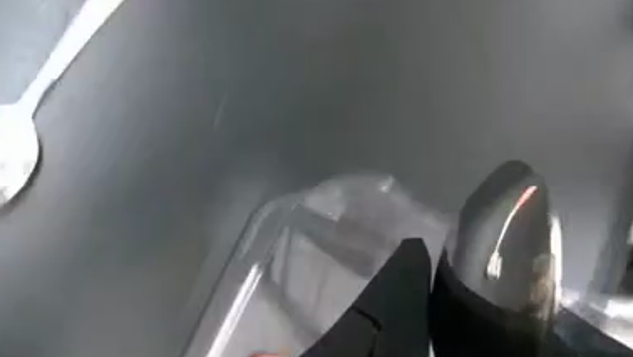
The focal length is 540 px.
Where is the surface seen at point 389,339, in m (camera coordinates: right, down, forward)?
(0.009, 0.019, 0.065)

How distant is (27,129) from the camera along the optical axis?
270 mm

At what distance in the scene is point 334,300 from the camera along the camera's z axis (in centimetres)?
31.6

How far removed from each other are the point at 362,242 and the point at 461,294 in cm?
23.9

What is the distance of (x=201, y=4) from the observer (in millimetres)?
290

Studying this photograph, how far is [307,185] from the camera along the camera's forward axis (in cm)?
31.0

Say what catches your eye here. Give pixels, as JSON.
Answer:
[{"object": "silver spoon", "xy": [503, 240]}]

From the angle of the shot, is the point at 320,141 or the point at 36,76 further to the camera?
the point at 320,141

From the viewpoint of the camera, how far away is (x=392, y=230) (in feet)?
1.06

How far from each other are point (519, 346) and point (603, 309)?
371 mm

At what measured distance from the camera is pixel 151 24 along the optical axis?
0.28m

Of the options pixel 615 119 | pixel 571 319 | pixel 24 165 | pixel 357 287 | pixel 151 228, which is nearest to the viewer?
pixel 571 319

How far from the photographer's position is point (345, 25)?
1.021 feet

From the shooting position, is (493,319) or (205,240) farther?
(205,240)

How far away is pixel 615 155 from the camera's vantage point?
369 mm

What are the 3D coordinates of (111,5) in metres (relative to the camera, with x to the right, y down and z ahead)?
(-0.098, -0.084, 0.277)

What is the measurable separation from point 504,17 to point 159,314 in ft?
0.89

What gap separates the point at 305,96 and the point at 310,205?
6.1 cm
